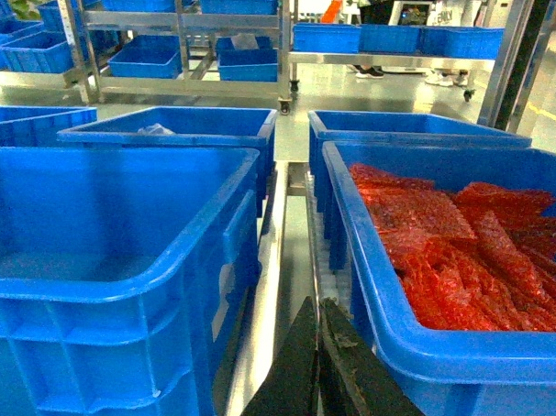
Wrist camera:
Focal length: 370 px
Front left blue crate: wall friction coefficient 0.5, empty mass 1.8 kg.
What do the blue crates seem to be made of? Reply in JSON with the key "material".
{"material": "plastic"}
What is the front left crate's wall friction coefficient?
The front left crate's wall friction coefficient is 0.5.
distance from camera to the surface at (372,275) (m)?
About 0.212 m
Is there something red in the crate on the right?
Yes, red mesh-like items.
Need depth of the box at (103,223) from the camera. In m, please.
About 0.518 m
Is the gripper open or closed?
It looks closed.
